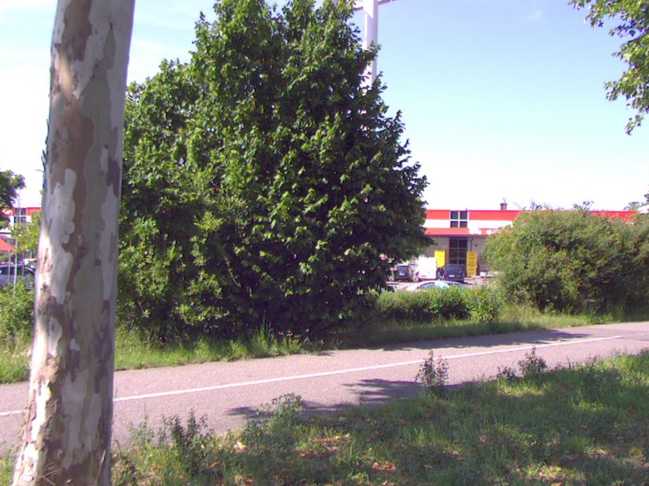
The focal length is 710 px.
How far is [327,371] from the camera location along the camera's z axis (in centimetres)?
973

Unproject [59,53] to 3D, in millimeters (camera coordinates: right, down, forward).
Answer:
(-1167, -803, 3070)

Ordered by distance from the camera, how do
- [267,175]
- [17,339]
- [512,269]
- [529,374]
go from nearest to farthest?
[529,374]
[17,339]
[267,175]
[512,269]

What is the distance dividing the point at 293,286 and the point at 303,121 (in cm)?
287

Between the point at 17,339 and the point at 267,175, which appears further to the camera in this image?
the point at 267,175

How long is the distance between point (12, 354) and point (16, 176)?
79.7 feet

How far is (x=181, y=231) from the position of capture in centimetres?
1190

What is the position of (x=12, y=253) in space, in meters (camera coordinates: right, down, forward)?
(-5.36, 0.16, 11.86)

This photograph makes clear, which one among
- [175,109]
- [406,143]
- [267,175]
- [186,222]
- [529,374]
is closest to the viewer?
[529,374]

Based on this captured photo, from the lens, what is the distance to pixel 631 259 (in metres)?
22.9

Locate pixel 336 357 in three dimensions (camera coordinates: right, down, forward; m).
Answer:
(0.17, 1.74, 11.15)

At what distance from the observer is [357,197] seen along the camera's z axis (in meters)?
12.7

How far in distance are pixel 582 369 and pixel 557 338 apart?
17.2 feet

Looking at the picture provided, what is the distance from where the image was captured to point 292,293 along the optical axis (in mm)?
13021

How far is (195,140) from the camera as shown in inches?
510

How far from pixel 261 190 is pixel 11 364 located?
17.4 ft

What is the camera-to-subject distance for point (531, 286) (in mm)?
19386

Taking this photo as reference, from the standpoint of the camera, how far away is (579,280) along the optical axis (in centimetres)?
1975

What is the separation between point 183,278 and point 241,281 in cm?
119

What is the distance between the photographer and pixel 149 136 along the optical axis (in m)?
13.3

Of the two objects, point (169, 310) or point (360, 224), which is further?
point (360, 224)

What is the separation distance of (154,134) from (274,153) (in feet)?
8.28
